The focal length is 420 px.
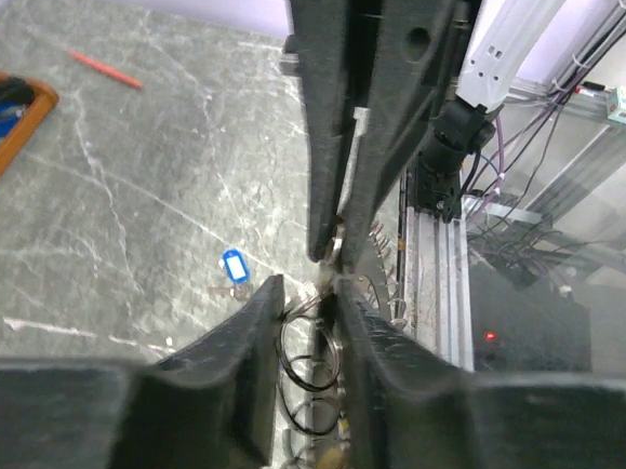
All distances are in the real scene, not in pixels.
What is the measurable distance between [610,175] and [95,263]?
89.5cm

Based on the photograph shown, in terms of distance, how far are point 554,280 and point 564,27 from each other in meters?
0.467

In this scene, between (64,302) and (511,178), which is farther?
(511,178)

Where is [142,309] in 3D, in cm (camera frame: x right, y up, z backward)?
(-19.5, -8.6, -48.1)

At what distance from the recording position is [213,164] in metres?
0.607

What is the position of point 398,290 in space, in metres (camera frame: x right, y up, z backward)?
(0.110, -0.072, -0.547)

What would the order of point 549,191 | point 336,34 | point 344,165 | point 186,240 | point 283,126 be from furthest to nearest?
point 549,191 → point 283,126 → point 186,240 → point 344,165 → point 336,34

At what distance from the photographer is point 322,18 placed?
0.416 feet

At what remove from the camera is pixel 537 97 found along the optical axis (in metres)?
0.825

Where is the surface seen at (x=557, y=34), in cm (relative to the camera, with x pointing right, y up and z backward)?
(44.6, 36.6, -76.4)

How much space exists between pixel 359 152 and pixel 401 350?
7.4cm

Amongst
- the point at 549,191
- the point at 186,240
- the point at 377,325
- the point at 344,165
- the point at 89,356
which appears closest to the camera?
the point at 377,325

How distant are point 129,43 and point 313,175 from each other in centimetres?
72.0

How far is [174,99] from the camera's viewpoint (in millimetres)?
663

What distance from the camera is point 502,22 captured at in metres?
0.465

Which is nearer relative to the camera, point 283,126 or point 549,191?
point 283,126

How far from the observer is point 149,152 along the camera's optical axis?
1.970 ft

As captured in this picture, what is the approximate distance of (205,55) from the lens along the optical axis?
0.732 metres

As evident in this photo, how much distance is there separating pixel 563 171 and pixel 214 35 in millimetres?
697

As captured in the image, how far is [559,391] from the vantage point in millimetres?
33

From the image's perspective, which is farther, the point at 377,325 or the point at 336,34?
the point at 336,34

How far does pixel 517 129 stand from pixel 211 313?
0.729 meters

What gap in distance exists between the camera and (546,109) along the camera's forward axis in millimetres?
832
